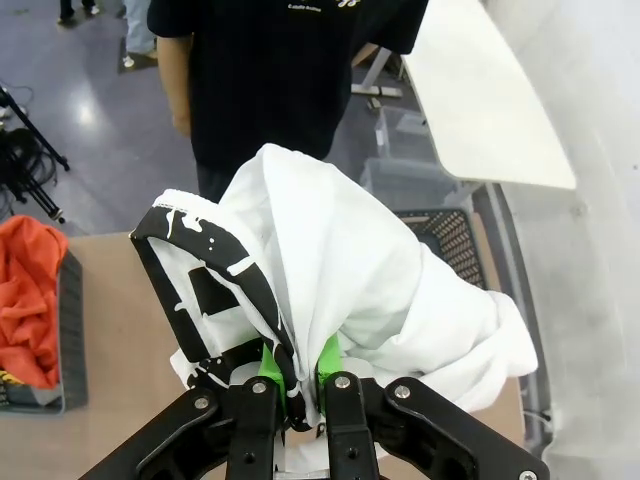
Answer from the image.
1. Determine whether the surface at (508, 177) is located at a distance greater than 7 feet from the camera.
nope
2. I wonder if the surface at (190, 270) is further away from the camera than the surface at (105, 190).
nope
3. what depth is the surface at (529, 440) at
5.2 feet
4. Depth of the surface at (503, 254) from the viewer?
6.4 feet
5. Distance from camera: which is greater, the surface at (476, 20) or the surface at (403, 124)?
the surface at (403, 124)
